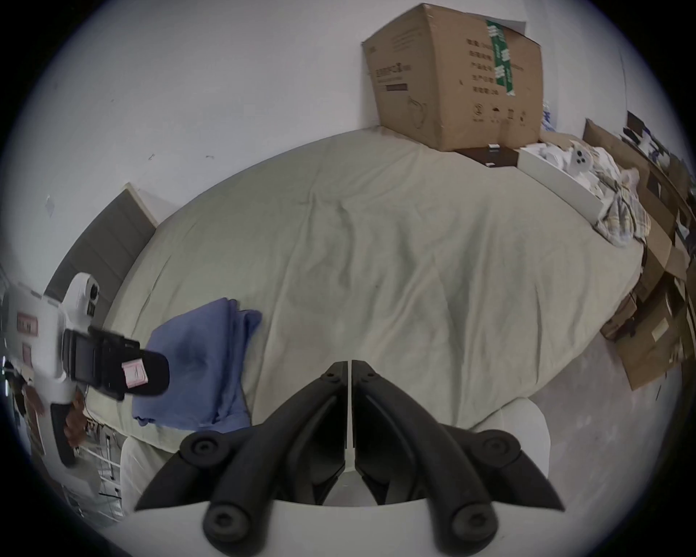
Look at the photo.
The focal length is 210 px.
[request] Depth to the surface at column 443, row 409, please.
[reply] I'd estimate 5.9 in.
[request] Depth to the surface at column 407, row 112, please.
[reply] I'd estimate 23.2 in.
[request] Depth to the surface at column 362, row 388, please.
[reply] I'd estimate 2.9 in.
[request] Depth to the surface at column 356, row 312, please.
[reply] I'd estimate 9.4 in.
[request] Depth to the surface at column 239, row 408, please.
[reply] I'd estimate 7.2 in.
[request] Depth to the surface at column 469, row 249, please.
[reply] I'd estimate 10.1 in.
